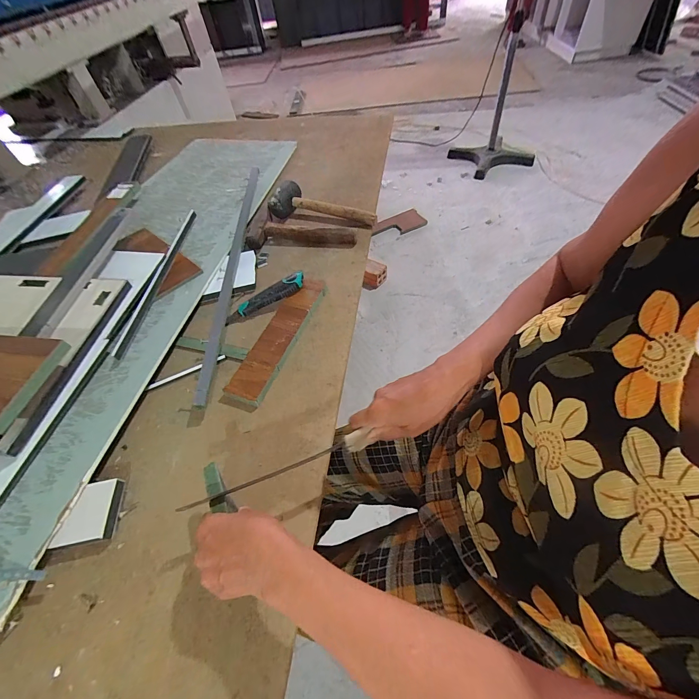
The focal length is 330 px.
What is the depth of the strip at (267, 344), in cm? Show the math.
Edge pixels: (319, 280), (237, 405)
Actual span across the line of sight ≈ 25.8 cm
Span in the image = √((319 - 237)² + (405 - 280)²) = 149 px
Distance from the camera = focal length · actual span / span in the image = 330 · 25.8 / 149 = 57.1 cm
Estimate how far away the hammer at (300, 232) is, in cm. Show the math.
Edge pixels: (245, 234), (356, 230)
Actual span across the line of sight ≈ 25.4 cm
Span in the image = √((356 - 245)² + (234 - 230)²) = 111 px
Distance from the camera = focal length · actual span / span in the image = 330 · 25.4 / 111 = 75.5 cm
